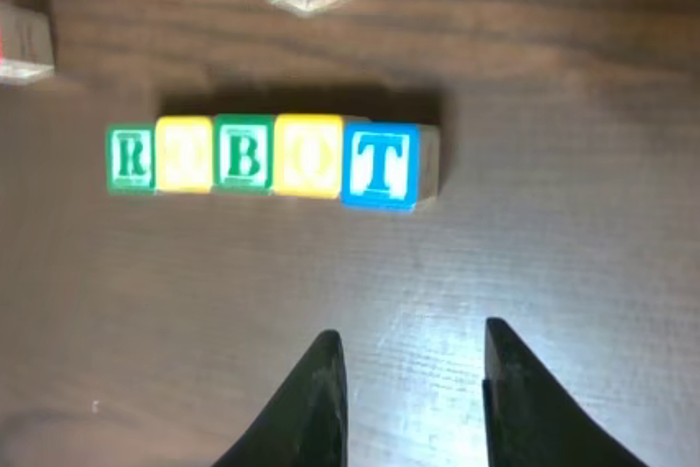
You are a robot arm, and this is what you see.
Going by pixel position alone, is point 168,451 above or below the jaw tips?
below
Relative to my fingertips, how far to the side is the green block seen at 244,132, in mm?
left: 63 mm
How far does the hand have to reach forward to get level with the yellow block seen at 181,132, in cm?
14.2 cm
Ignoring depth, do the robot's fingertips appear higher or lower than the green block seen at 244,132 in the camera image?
lower
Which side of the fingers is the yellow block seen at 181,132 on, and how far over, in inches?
left: 3.7 in
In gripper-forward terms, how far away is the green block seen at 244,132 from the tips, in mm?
132 mm
